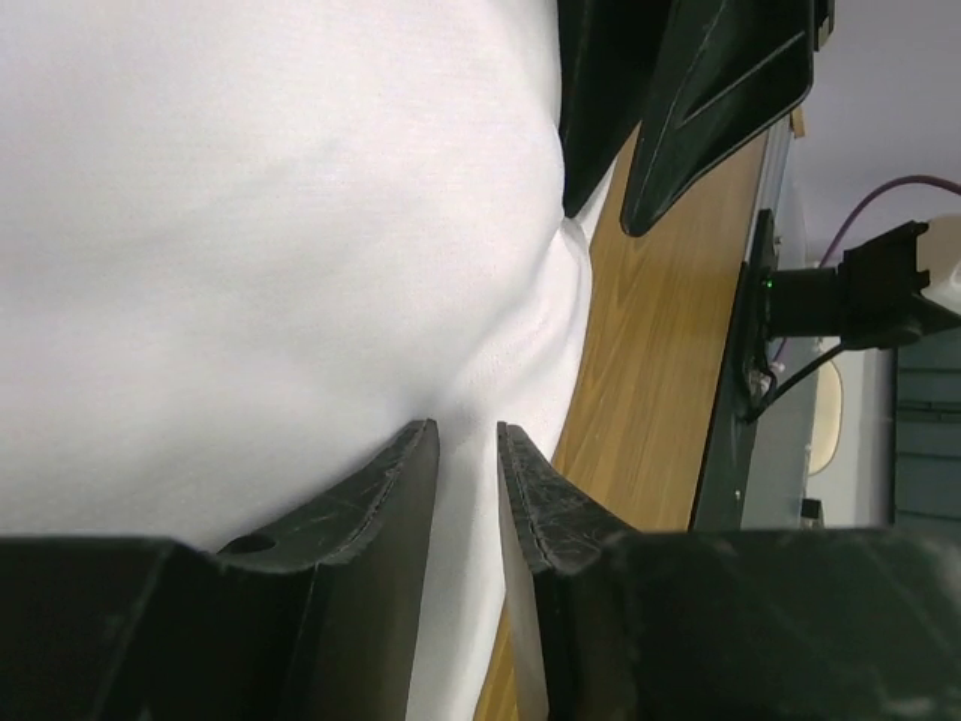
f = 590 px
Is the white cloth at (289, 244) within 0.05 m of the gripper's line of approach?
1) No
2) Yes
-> 1
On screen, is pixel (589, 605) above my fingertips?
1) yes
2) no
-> 2
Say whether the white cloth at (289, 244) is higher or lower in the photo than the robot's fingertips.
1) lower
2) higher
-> 2
